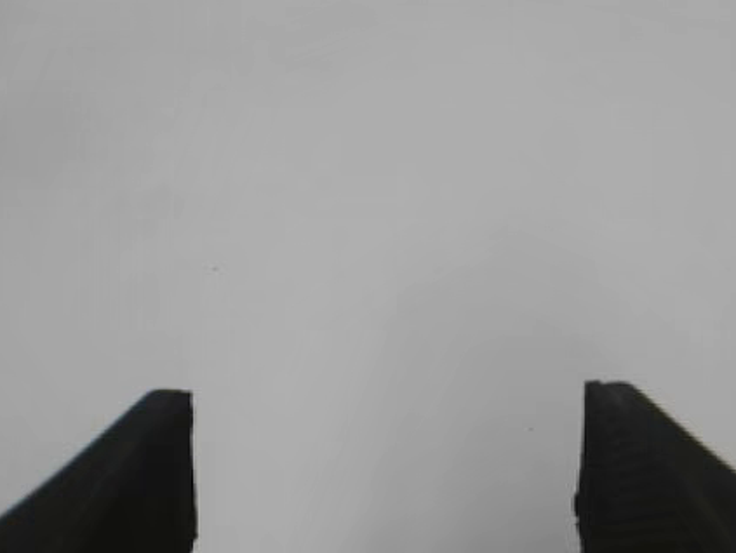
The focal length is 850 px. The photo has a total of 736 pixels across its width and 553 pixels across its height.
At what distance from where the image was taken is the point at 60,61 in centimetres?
53.0

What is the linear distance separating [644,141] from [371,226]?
171 millimetres

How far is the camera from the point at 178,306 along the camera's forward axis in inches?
16.59

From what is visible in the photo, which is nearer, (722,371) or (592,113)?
(722,371)

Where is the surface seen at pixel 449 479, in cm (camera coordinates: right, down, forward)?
(3.5, 8.7, 36.7)

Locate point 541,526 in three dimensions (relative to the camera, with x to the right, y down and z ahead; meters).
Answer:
(0.073, 0.104, 0.355)

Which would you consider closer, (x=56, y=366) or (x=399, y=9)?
(x=56, y=366)

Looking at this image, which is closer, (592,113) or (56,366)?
(56,366)

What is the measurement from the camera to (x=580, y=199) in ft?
1.52

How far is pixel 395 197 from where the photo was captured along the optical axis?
0.47 meters

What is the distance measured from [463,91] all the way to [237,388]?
0.773 feet

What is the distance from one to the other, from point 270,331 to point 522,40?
0.27m

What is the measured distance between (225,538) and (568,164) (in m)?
0.27

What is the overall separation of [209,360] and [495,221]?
0.17 m

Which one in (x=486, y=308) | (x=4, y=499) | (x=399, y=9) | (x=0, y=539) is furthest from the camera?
(x=399, y=9)

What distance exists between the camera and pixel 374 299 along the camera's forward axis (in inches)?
16.68

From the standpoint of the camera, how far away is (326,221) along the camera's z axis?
0.45 metres

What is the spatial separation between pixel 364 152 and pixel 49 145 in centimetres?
17.6

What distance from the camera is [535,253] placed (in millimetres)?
441

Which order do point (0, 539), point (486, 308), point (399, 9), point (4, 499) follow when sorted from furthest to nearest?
point (399, 9), point (486, 308), point (4, 499), point (0, 539)

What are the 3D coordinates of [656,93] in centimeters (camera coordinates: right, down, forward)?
(17.6, -11.2, 51.5)

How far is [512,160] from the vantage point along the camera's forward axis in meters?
0.48

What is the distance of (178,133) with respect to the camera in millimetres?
494
